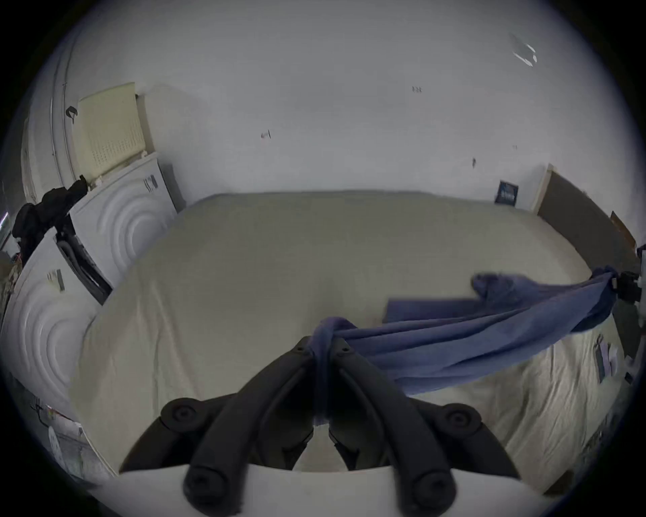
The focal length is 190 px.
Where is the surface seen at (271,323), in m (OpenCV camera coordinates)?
(-0.095, 0.116, 0.325)

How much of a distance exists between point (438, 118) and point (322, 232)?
71.4 cm

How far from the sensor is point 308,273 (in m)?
0.417

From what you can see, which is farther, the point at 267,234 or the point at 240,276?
the point at 267,234

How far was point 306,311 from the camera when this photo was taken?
0.342 metres

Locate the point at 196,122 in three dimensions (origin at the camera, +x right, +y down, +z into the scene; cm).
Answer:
(-61.9, -67.1, 63.8)

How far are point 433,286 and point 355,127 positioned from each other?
2.222 ft

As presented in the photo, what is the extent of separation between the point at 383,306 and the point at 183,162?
1.173 metres

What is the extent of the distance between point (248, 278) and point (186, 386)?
0.268 meters

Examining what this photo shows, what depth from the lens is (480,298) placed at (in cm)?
31.8

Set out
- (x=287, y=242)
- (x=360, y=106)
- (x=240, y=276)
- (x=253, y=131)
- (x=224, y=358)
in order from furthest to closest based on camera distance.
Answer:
(x=253, y=131)
(x=360, y=106)
(x=287, y=242)
(x=240, y=276)
(x=224, y=358)

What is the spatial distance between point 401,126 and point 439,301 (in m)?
0.710

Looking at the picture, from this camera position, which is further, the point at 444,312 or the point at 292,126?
the point at 292,126

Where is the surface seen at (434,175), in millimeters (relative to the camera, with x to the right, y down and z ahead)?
(522, -393, 742)

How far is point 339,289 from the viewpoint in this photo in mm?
378

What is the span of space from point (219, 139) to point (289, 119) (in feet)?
1.171

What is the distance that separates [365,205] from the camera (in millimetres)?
669

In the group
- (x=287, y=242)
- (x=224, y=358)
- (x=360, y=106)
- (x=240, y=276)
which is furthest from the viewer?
(x=360, y=106)

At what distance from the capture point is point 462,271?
1.278ft

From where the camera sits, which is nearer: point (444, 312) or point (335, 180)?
point (444, 312)

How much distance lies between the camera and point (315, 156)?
0.756m

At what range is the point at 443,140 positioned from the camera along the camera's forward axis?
626 millimetres

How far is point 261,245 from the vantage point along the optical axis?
509 millimetres
